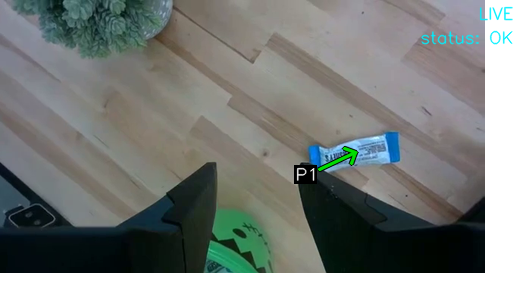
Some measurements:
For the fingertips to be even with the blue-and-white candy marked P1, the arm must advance 14.6 cm.
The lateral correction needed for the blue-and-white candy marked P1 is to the right.
